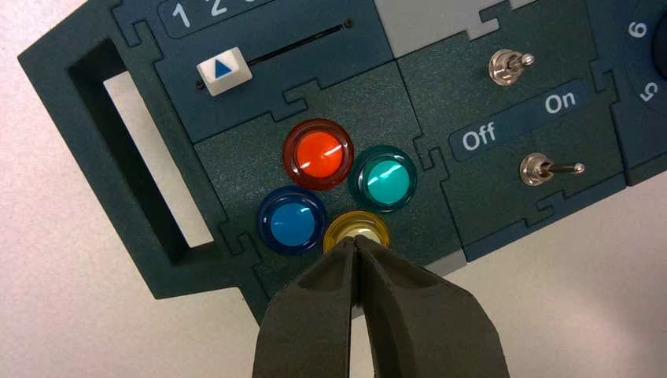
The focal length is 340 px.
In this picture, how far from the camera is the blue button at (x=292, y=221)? Somewhere near 15.4 cm.
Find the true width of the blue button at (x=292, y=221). It measures about 3.2 cm.
